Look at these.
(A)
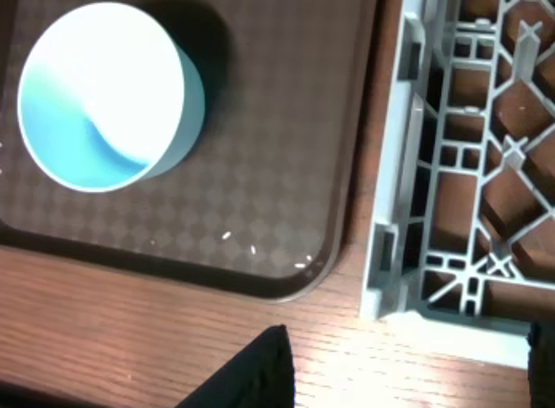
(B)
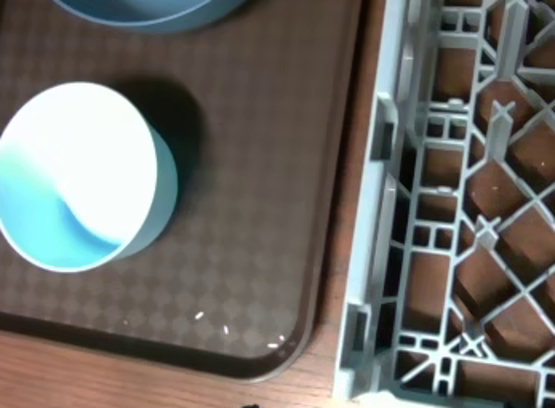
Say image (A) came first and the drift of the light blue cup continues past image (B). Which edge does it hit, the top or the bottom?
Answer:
the bottom
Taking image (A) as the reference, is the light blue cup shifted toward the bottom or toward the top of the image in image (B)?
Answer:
toward the bottom
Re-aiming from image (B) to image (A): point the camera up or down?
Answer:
down
